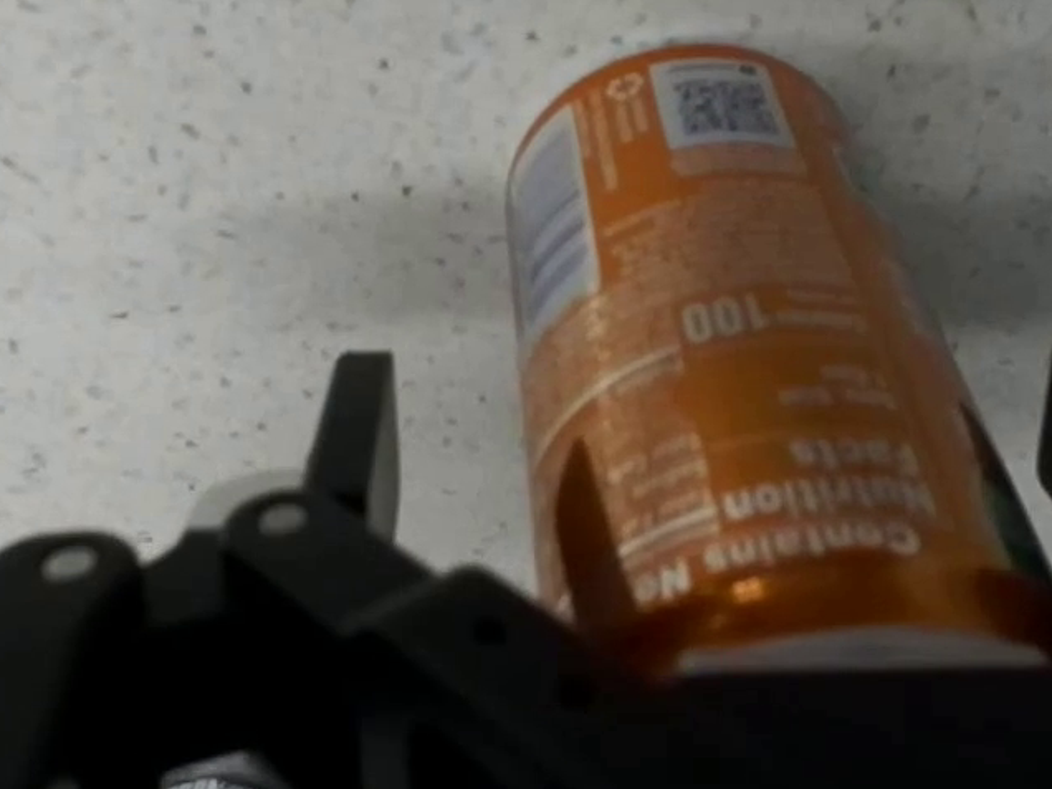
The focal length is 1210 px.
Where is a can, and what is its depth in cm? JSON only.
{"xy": [730, 320], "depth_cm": 13.9}
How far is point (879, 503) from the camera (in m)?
0.121
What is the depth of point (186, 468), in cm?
23.8
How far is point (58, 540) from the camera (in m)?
0.110
